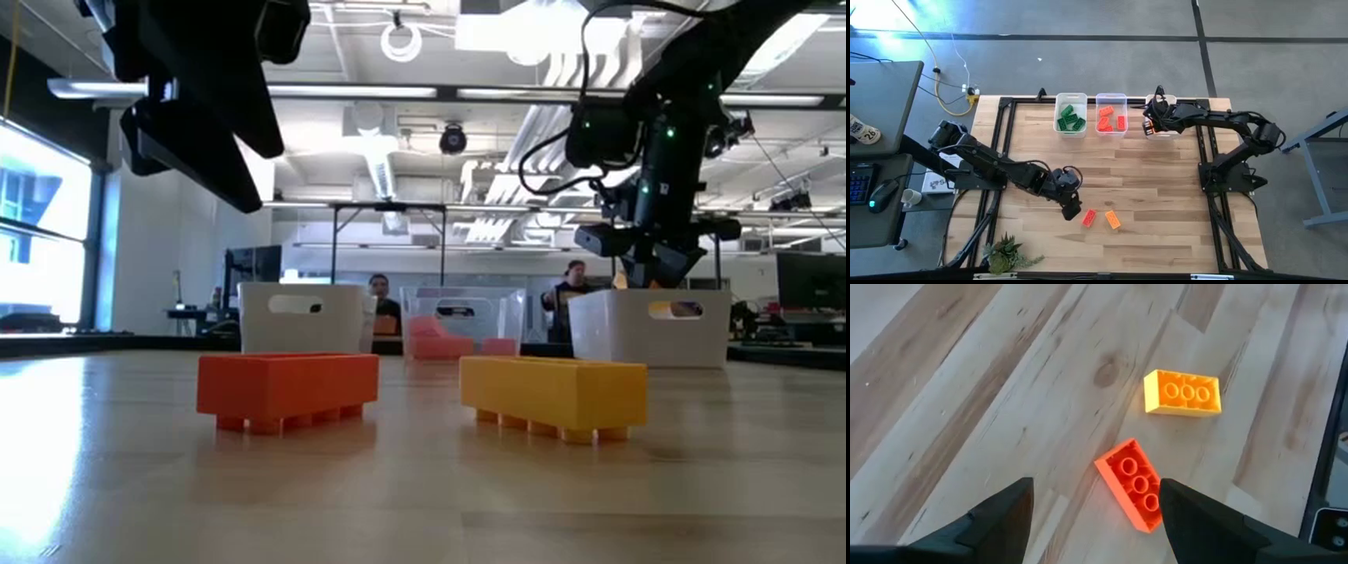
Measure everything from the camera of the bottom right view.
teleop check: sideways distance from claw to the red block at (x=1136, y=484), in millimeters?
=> Compared with the fingertips, the red block at (x=1136, y=484) sits off to the side by 37 millimeters to the right.
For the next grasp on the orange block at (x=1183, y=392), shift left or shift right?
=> Horizontally, the orange block at (x=1183, y=392) is offset from the gripper to the right.
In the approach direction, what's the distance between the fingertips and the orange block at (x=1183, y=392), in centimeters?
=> Projected onto the approach axis, the distance from the fingertips to the orange block at (x=1183, y=392) comes to 14.8 centimeters.
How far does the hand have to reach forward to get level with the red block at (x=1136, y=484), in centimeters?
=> Counting only the direction the gripper points, the red block at (x=1136, y=484) is ahead of the jaw tips by 9.8 centimeters.
